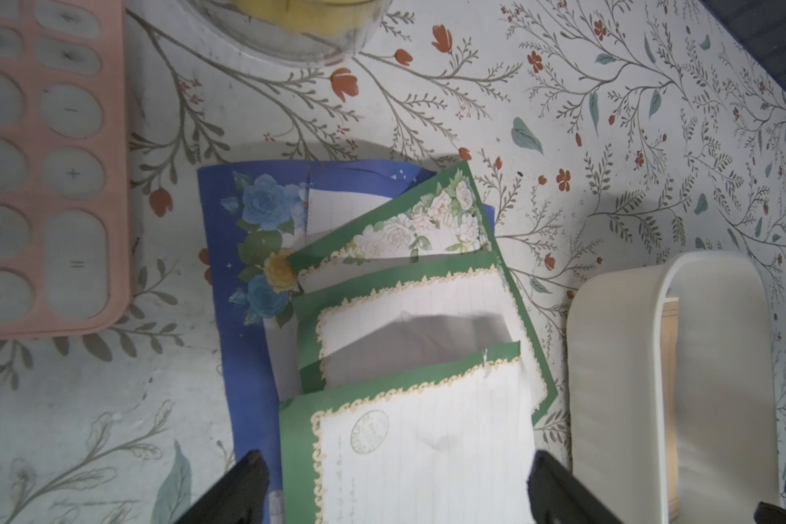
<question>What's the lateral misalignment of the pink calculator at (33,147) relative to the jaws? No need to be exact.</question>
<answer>It comes to 0.12 meters left.</answer>
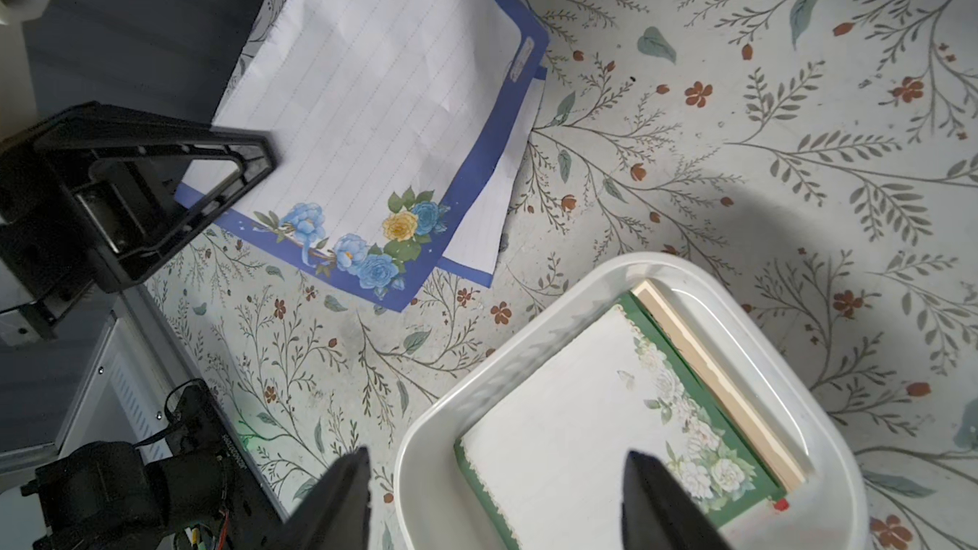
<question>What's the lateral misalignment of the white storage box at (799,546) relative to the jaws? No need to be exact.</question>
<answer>It comes to 0.15 meters right.</answer>
